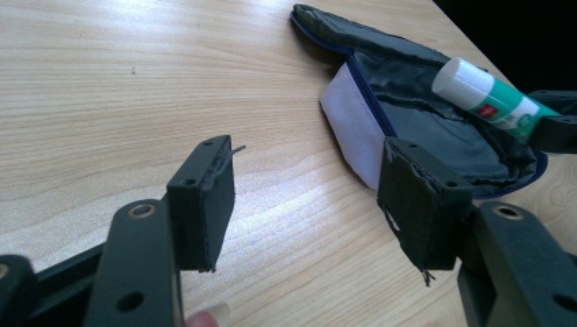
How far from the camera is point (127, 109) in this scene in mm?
164

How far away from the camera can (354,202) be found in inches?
7.89

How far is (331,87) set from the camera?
23.5 cm

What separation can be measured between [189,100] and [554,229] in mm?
369

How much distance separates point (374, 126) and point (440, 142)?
11.9cm

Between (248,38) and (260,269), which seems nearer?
(260,269)

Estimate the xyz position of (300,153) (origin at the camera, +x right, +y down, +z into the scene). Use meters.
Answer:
(0.008, -0.007, 0.204)

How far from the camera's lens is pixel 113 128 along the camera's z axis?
6.09 inches

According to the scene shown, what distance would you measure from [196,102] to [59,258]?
110 mm

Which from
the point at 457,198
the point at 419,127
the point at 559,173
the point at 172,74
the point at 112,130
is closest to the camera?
the point at 457,198

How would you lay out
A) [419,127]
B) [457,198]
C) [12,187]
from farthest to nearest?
[419,127]
[12,187]
[457,198]

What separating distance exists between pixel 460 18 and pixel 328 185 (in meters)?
0.62

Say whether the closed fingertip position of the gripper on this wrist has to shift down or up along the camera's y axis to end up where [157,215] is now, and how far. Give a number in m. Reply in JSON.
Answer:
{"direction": "down", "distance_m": 0.017}

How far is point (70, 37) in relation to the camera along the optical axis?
174mm

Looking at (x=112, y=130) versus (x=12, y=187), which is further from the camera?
(x=112, y=130)

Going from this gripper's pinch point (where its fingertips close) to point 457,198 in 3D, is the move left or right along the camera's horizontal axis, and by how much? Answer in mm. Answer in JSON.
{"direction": "right", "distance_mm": 36}

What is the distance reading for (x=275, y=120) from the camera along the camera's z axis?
211 millimetres

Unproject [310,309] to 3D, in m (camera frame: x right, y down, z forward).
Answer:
(0.011, 0.073, 0.148)

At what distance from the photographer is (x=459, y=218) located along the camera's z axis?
0.241 ft

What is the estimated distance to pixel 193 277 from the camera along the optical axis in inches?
5.23

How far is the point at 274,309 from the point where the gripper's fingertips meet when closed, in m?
0.08

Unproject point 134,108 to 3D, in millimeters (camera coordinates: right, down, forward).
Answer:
(-87, -31, 166)

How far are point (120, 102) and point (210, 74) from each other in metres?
0.07

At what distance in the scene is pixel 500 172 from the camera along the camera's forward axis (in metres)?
0.29

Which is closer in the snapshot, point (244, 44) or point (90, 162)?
point (90, 162)

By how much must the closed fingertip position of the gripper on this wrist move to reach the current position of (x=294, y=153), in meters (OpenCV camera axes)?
(-0.001, -0.002, 0.094)

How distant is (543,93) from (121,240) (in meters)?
0.27
